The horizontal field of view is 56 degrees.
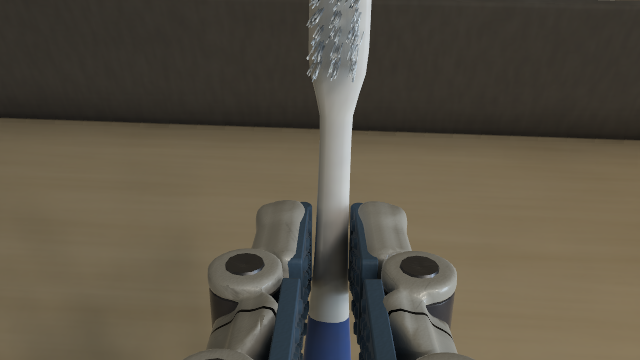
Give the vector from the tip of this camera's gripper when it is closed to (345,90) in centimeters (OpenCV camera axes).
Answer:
(0.3, -4.2, -0.5)

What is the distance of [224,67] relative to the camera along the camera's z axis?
1.735 feet

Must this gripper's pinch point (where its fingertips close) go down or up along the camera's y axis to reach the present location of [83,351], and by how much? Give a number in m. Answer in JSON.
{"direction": "down", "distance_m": 0.087}

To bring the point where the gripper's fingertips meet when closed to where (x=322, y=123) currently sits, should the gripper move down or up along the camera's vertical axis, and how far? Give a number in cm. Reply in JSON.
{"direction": "up", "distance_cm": 3.5}

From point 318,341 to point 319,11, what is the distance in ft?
0.28

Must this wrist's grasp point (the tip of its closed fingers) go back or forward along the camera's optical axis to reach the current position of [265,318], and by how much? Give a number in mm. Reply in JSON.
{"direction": "back", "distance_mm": 32}

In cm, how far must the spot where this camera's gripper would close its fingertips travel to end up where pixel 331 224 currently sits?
1.5

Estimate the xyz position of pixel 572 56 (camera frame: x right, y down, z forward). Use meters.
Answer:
(0.207, -0.101, 0.497)

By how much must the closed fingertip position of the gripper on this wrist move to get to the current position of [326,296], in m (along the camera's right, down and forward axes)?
(-0.001, 0.007, 0.016)

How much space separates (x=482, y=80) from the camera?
0.52 meters

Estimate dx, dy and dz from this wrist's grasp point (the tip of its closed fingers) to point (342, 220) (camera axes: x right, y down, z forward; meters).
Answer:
(0.003, -0.013, 0.008)

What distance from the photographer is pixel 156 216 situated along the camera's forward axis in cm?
47.8

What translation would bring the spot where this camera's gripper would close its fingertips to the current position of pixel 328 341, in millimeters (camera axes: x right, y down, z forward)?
(0, 20, 21)

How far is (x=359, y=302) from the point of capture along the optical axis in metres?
0.13

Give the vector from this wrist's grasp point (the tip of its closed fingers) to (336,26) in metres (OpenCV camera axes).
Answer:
(0.001, -0.052, -0.021)

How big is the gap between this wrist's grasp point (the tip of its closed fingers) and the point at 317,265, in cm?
1.5

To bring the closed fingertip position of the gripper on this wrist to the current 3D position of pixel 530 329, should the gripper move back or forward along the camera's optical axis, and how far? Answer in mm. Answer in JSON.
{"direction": "forward", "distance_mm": 258}

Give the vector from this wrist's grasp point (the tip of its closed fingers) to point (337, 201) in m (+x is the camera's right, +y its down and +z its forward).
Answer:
(0.002, -0.017, 0.006)
